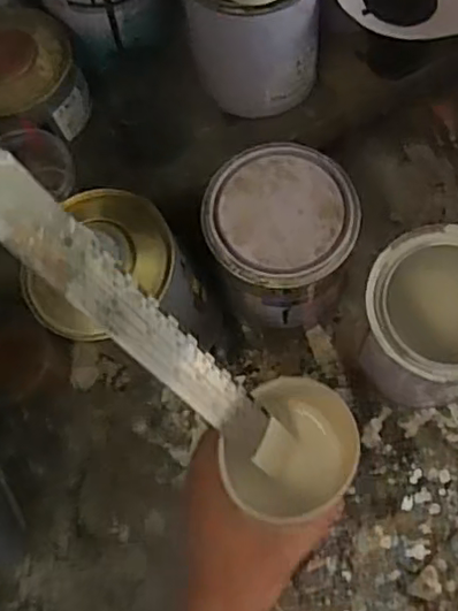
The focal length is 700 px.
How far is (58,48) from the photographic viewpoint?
1.759 ft

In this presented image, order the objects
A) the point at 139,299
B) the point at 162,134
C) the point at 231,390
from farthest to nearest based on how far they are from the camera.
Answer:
the point at 162,134 > the point at 231,390 > the point at 139,299

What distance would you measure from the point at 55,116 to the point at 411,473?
15.46 inches

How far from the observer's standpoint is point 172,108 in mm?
578

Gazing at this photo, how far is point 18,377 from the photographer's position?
1.829 feet

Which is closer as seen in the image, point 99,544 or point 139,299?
point 139,299

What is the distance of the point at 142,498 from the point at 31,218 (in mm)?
295

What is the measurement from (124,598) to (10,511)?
0.358 ft

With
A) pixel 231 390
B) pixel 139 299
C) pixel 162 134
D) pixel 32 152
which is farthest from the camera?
pixel 162 134

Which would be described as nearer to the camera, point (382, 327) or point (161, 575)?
point (382, 327)

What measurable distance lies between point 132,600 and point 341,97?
421 millimetres

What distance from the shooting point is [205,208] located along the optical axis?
485 mm

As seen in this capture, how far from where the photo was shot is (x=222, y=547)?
0.447 meters

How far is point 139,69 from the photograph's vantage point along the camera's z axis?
1.856ft

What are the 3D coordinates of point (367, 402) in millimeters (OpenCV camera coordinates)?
(112, 77, 566)

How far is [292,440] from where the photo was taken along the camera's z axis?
512mm

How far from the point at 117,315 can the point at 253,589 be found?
19.5cm

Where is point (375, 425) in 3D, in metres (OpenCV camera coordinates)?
(0.117, 0.094, 0.560)

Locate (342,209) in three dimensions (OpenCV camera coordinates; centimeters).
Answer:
(7.8, -6.6, 47.3)

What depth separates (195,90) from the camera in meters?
0.576

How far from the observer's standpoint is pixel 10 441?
1.911ft

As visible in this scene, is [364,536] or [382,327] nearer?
[382,327]

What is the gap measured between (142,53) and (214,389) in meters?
0.289
